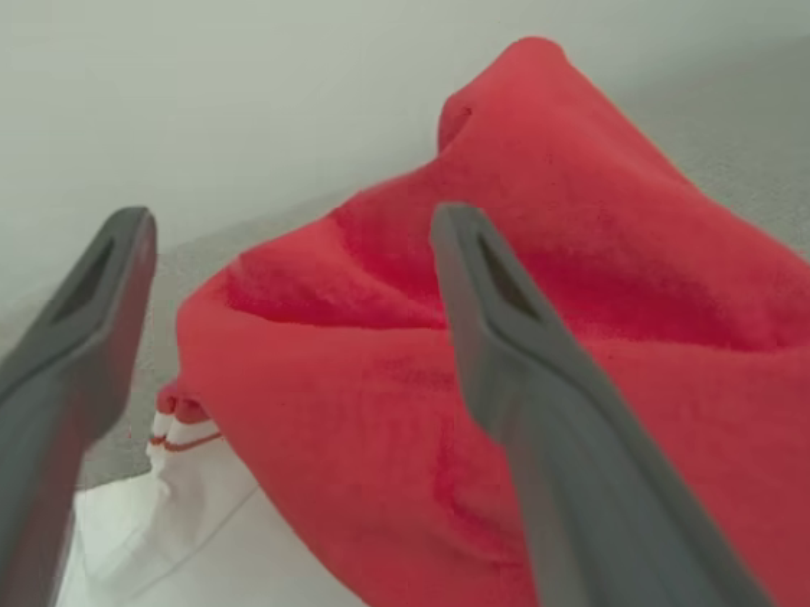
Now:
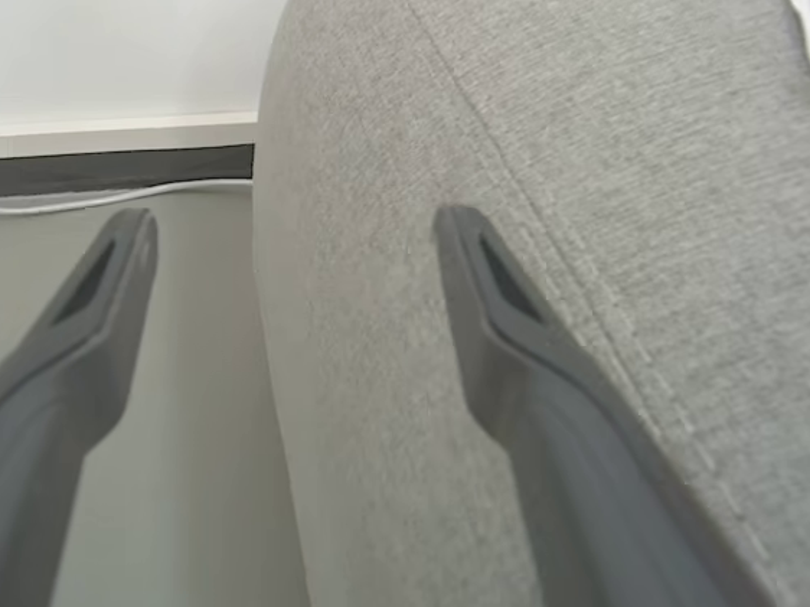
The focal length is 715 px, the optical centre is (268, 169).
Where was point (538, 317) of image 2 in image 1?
on the gripper
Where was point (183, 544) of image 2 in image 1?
out of view
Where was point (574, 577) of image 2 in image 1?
on the gripper
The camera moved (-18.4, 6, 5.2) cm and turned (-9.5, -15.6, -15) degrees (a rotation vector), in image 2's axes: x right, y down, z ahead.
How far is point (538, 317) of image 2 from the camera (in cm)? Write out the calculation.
In image 1: it moves with the camera, so can't triangulate
Depth ≈ 8.7 cm
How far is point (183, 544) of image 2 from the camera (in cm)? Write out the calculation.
In image 1: out of view, so can't triangulate
Depth ≈ 35.9 cm
